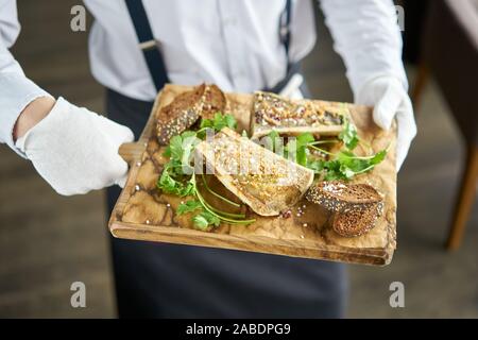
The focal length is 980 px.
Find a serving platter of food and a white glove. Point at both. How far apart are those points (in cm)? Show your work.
Serving platter of food: at (261, 177), depth: about 129.1 cm
White glove: at (77, 149), depth: about 128.9 cm
Difference across the image: about 24.5 cm
Depth difference = 129.1 - 128.9 = 0.2 cm
Distance = sqrt(difference across the image^2 + depth difference^2) = sqrt(24.5^2 + 0.2^2) = 24.5 cm
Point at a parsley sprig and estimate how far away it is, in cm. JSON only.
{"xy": [187, 176], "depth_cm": 130.5}
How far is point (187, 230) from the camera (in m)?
1.248
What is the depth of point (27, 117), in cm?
127.8
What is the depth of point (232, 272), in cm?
174.3
